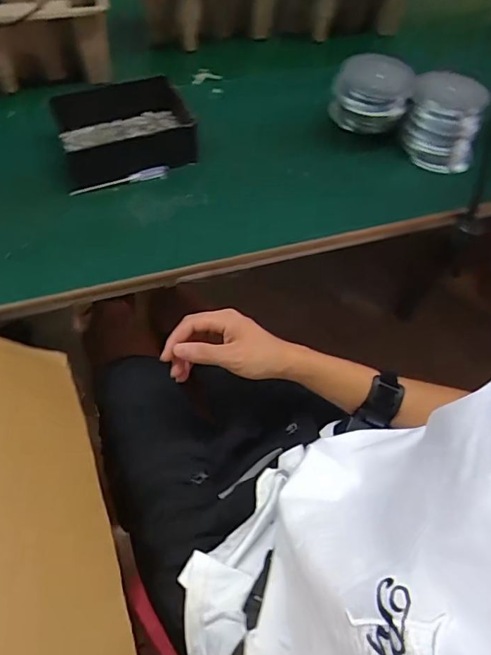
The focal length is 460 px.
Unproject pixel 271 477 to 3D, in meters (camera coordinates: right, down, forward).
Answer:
(0.027, 0.157, 0.477)

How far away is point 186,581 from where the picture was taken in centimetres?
42.5

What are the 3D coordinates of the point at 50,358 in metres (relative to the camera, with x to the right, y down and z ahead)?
(-0.221, 0.035, 0.516)

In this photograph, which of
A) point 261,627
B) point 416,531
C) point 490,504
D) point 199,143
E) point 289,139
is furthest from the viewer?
point 289,139

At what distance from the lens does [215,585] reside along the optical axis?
1.384ft

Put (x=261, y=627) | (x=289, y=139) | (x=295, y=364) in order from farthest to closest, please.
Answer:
(x=289, y=139) > (x=295, y=364) > (x=261, y=627)

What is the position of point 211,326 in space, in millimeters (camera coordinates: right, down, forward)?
(-37, -1, 484)

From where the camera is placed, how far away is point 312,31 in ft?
2.663

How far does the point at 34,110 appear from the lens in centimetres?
62.7

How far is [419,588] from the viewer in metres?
0.185

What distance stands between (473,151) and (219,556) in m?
0.598

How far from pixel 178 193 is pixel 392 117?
0.303 m

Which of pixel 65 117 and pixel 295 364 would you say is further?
pixel 65 117

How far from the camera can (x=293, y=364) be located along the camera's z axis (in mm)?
490

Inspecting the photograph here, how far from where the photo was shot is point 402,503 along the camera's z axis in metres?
0.273

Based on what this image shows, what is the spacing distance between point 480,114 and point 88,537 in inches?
27.00

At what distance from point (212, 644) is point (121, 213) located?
0.470m

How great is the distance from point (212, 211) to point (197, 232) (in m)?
0.034

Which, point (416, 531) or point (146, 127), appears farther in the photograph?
point (146, 127)

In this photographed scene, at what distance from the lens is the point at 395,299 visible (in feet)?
2.649

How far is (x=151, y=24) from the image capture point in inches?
29.31

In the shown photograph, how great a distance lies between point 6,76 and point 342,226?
53.1cm

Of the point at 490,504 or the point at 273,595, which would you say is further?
the point at 273,595
